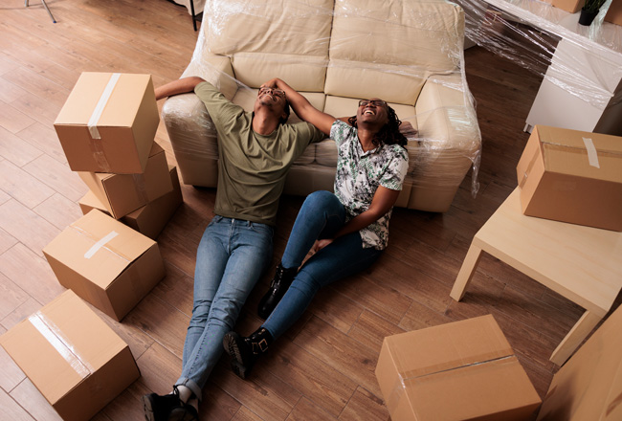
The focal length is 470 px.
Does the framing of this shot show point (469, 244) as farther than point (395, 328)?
Yes

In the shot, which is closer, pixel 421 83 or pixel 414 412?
pixel 414 412

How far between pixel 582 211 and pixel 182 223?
165 centimetres

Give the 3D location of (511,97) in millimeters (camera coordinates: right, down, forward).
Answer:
(1313, -742, 3084)

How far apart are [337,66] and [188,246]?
111 cm

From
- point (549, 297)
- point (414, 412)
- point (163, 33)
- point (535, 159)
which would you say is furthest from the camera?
point (163, 33)

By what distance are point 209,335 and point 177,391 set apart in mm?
207

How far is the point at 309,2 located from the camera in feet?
7.47

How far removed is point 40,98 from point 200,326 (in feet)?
6.41

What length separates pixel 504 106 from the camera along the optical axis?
3.00 meters

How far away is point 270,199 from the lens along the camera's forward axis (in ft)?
6.46

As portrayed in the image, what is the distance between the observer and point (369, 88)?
7.55ft

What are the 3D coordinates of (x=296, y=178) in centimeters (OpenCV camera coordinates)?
(-7, -15, 221)

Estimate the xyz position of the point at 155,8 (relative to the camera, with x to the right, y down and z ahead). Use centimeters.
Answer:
(-121, -158, 368)

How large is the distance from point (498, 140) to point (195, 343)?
2054 mm

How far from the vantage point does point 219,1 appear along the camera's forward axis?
7.49 feet

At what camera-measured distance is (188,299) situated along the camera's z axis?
191 cm

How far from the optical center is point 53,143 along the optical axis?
2516 mm

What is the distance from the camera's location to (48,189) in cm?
228

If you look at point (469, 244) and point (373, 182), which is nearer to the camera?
point (373, 182)

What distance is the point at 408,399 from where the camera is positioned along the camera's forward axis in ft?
4.30

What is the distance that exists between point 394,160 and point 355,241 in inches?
14.3

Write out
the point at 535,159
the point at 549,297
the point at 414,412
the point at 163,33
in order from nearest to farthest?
1. the point at 414,412
2. the point at 535,159
3. the point at 549,297
4. the point at 163,33
